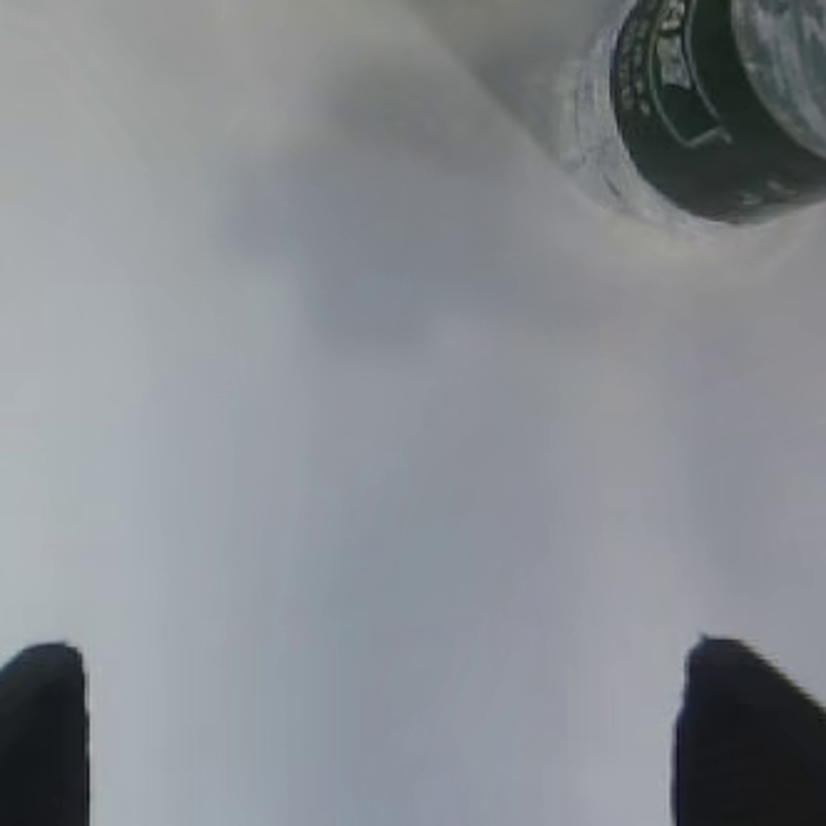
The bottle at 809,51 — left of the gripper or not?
nope
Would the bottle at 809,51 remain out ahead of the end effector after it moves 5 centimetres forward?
yep
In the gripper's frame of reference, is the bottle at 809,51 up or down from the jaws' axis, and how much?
up by 5.6 centimetres
